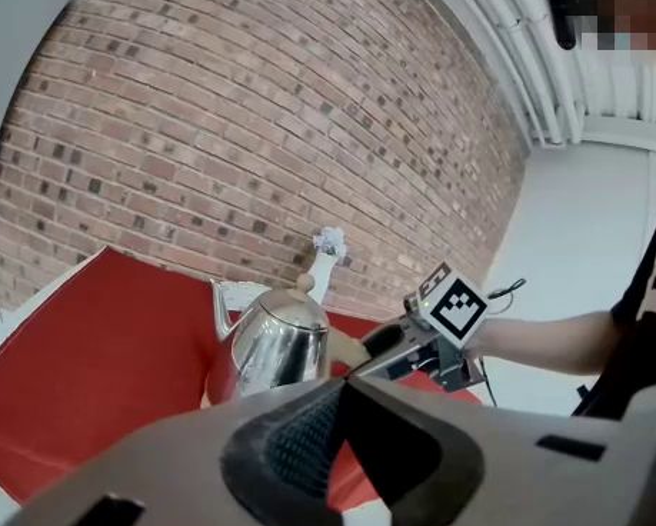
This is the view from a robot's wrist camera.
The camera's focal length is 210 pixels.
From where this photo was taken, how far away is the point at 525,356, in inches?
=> 7.9
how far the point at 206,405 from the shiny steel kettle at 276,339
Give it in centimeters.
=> 16.1
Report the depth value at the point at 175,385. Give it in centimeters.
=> 26.9
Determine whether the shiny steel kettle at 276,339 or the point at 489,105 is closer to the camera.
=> shiny steel kettle at 276,339
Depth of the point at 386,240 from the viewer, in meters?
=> 0.945
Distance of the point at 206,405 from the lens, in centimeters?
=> 25.0
